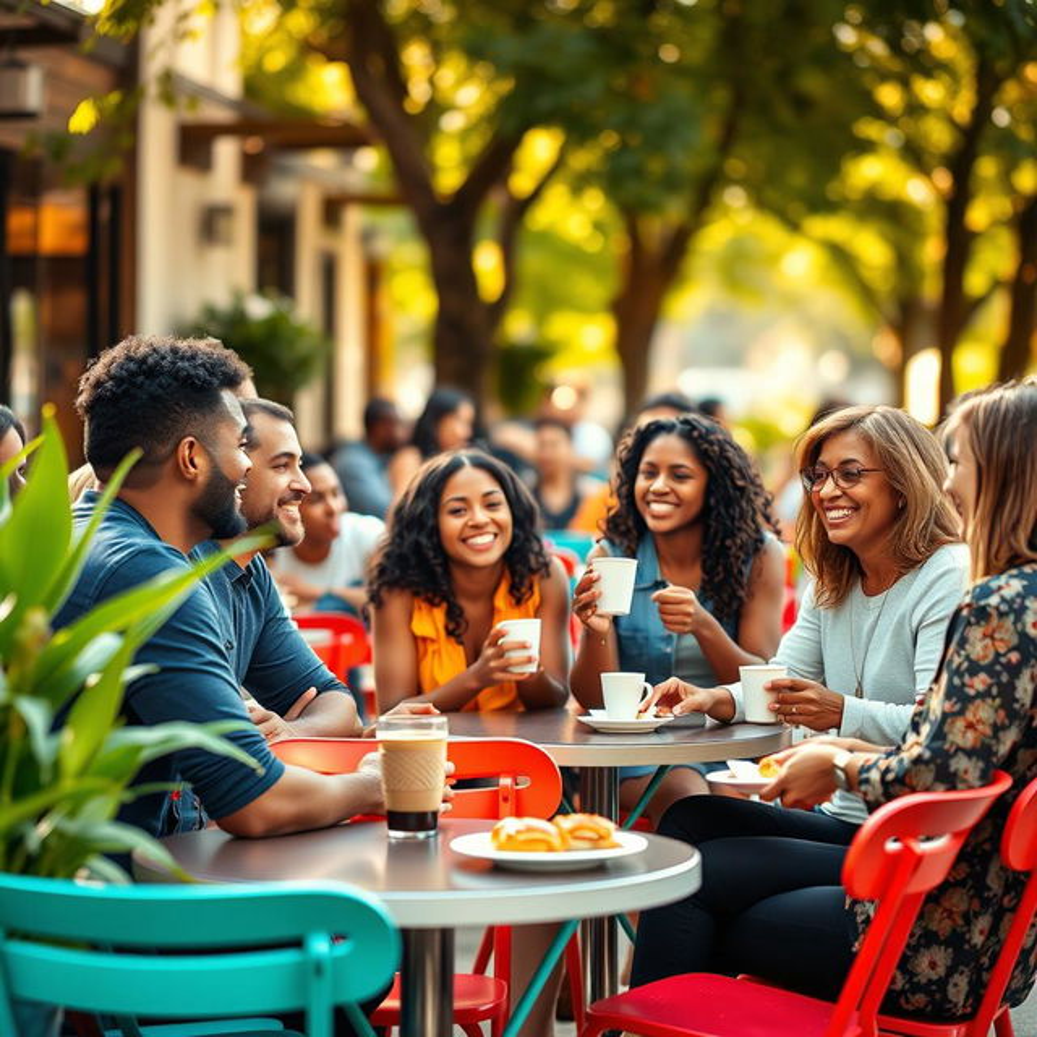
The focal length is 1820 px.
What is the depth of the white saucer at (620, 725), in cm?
441.8
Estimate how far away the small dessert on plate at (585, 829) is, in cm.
295.8
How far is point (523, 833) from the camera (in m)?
2.926
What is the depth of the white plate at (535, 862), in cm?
288.9
